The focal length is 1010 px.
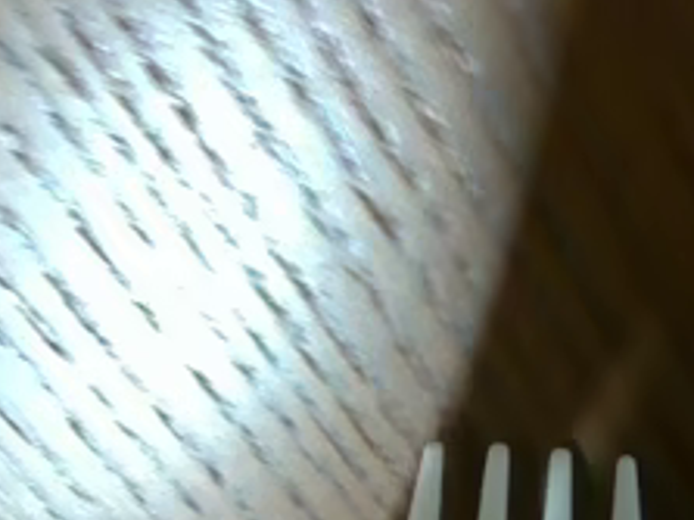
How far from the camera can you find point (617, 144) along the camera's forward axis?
0.069 metres

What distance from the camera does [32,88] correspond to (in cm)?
7.7

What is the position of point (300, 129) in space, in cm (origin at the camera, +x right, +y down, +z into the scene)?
(-0.3, -0.9, 7.4)

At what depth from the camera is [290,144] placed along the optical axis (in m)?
0.075

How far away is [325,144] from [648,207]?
23 mm

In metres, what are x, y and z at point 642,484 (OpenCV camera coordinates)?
(0.025, 0.019, 0.081)

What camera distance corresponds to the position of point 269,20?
0.234ft

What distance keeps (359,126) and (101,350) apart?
30mm

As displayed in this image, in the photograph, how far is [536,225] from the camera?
0.073 meters

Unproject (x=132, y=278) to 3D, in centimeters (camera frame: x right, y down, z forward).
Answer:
(-1.7, 0.2, 8.3)

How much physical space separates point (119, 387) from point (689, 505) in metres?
0.049

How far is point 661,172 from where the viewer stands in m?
0.069

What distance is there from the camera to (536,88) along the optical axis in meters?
0.069

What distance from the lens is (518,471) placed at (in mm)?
82

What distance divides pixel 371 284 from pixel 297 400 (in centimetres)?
1.3

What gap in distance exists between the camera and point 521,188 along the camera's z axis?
0.236 ft

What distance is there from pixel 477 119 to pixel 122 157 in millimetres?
26
